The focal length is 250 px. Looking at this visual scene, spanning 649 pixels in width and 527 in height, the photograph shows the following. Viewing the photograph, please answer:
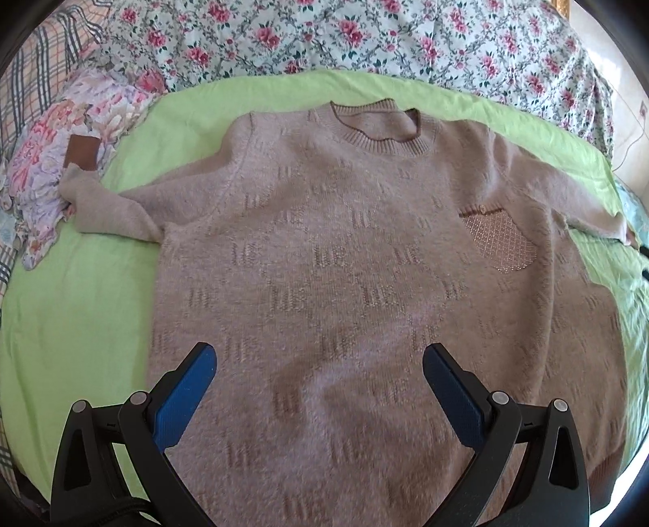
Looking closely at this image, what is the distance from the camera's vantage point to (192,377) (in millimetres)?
80

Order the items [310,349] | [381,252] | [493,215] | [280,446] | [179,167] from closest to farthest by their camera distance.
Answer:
[280,446], [310,349], [381,252], [493,215], [179,167]

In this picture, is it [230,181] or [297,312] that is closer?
[297,312]

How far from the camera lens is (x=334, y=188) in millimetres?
235

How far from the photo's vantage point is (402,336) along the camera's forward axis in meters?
0.172

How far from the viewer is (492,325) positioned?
0.176m

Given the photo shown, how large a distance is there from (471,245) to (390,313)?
125 millimetres

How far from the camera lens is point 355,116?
0.983ft

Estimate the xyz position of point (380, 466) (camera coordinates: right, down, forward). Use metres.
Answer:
(0.039, 0.123, 0.121)

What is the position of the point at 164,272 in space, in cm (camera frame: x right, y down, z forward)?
(-13.6, -0.1, 18.9)

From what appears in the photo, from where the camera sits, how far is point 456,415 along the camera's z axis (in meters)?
0.069

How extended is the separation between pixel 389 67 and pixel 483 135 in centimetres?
21.4

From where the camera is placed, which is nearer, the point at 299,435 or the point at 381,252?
the point at 299,435

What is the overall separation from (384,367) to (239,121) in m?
0.317

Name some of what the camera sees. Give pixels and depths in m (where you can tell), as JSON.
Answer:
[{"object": "patterned chest pocket", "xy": [499, 238], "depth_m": 0.228}, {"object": "beige knitted sweater", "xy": [357, 284], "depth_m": 0.192}, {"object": "crumpled floral cloth", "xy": [61, 149]}, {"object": "rose-patterned cover", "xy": [364, 37]}, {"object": "light green sheet", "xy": [73, 316]}]

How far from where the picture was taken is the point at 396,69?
334 millimetres

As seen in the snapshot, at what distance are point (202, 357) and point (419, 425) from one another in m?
0.140

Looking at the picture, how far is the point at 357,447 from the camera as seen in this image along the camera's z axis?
0.131 meters
